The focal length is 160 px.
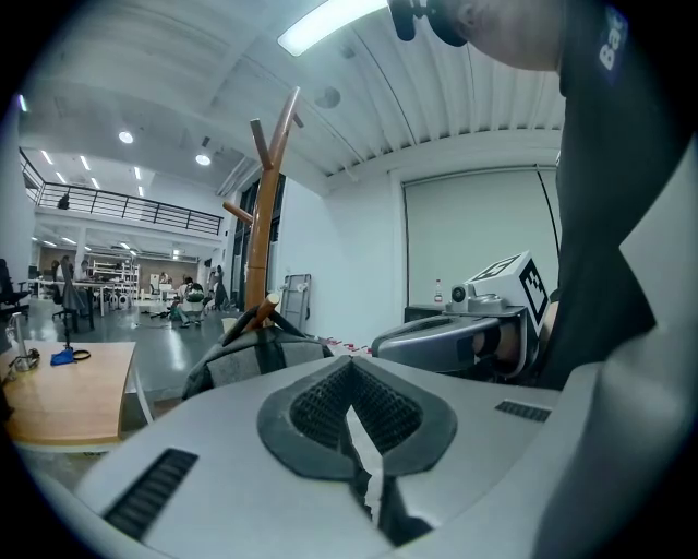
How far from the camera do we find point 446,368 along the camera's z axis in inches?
3.83

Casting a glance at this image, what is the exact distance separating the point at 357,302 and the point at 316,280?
738 millimetres

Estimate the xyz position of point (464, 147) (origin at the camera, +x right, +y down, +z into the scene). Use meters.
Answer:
(1.327, -1.504, 1.372)

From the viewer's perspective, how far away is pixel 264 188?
25.8 cm

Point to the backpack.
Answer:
(256, 355)

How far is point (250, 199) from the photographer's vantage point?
4.065 metres

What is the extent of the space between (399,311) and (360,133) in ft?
6.979

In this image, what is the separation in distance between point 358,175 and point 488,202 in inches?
68.21

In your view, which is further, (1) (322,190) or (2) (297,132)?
(1) (322,190)

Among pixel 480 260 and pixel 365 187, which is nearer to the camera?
pixel 480 260

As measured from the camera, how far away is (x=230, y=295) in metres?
4.010

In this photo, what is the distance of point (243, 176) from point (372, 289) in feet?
15.861

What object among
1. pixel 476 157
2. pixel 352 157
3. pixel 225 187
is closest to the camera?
pixel 476 157

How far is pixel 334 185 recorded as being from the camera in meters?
2.359

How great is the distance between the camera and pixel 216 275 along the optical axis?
3.892m

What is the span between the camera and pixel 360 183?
85.40 inches

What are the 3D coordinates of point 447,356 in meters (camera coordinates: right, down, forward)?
(0.069, 0.055, 0.098)

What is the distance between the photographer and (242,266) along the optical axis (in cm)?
389.4
